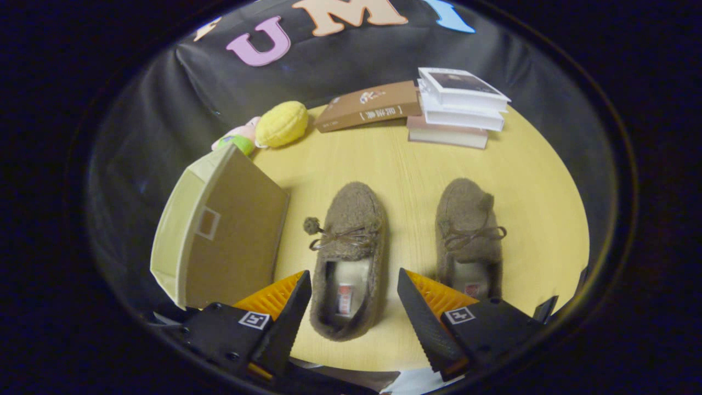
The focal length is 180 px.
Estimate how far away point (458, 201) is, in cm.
18.7
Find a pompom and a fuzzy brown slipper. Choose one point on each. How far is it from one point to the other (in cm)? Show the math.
Pompom: pixel (310, 225), depth ≈ 18.3 cm
Fuzzy brown slipper: pixel (349, 246), depth ≈ 17.2 cm
Gap in the image plane ≈ 4.6 cm
Depth gap = 18.3 - 17.2 = 1.1 cm
Straight-line distance = √(gap in the image plane² + depth gap²) = √(4.6² + 1.1²) = 4.7 cm
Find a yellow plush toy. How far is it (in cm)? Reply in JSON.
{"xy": [281, 127], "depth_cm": 39.0}
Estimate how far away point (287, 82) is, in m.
0.57
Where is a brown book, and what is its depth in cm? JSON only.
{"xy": [386, 102], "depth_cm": 34.3}
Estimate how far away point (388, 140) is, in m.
0.37
